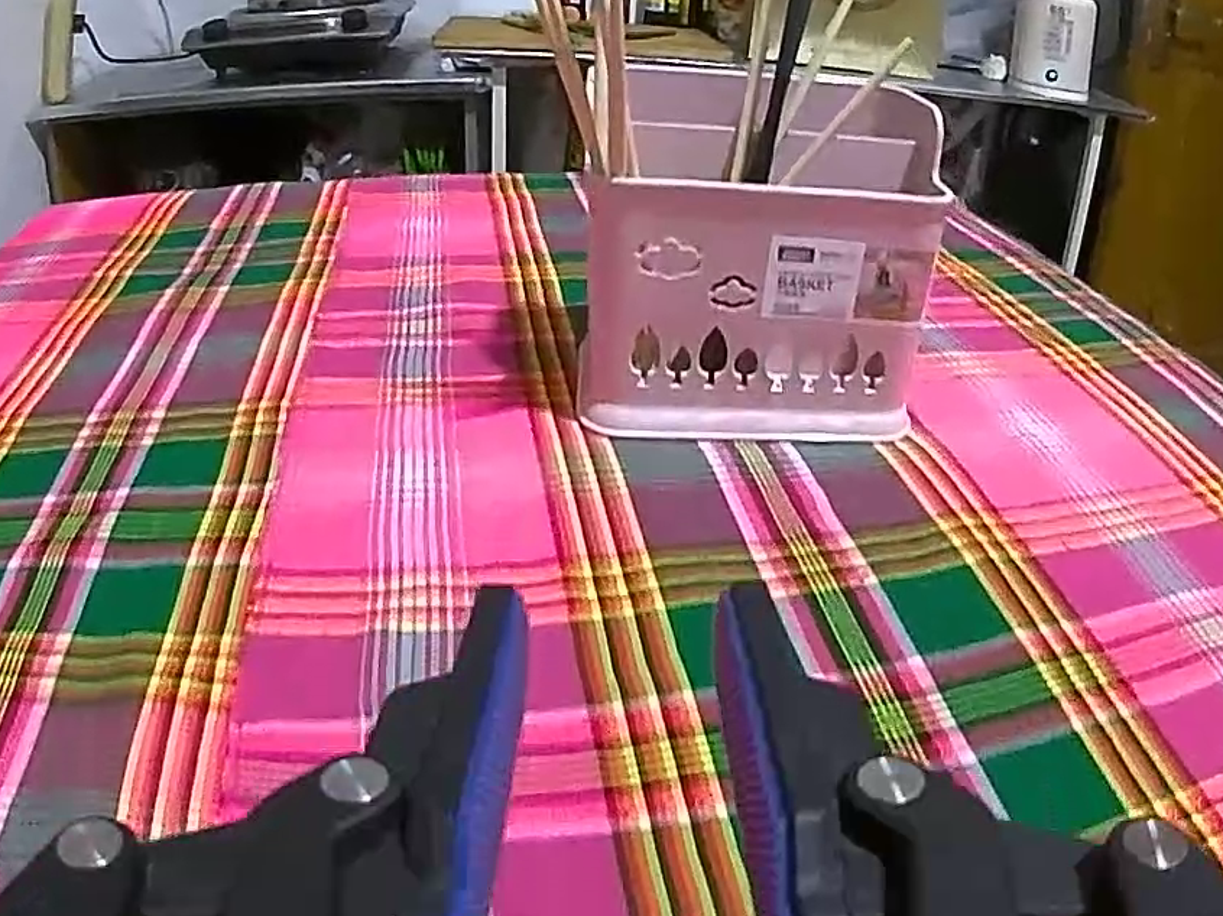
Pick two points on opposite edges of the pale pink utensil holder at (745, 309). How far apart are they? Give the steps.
Physical span ≈ 13.7 cm
Edge pixels: (589, 248), (934, 261)
Span in pixels = √((934 - 589)² + (261 - 248)²) = 345 px
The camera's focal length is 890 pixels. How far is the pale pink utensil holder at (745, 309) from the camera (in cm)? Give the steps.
Depth = focal length · physical span / span in pixels = 890 · 13.7 / 345 = 35.3 cm
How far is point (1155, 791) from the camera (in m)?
0.205
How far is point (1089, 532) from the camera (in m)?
0.314
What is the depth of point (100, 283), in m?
0.486
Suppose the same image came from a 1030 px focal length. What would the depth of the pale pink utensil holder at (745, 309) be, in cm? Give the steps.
Depth = focal length · physical span / span in pixels = 1030 · 13.7 / 345 = 40.9 cm
